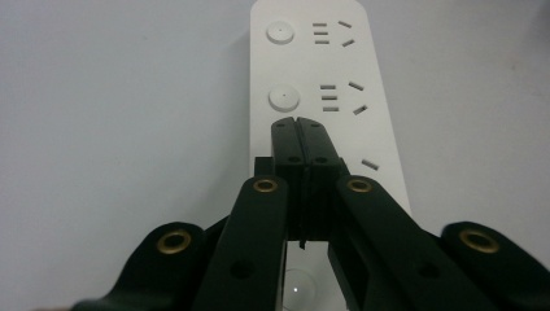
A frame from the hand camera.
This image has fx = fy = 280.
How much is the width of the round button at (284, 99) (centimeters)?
1.5 cm, roughly.
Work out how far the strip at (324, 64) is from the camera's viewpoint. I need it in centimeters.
Depth: 14.9 cm.
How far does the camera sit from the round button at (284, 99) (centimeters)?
13.8 cm.
